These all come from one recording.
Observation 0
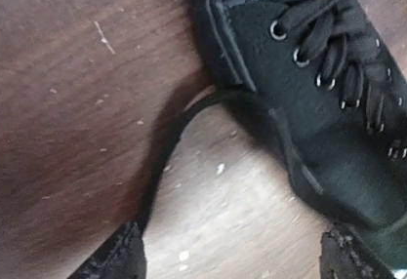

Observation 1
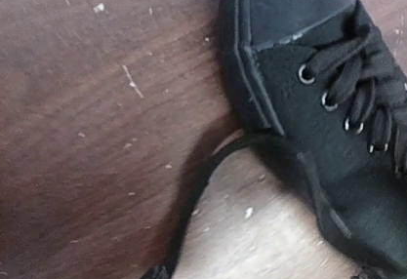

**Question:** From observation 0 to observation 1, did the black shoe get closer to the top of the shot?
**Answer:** no

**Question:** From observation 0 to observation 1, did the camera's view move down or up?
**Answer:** up

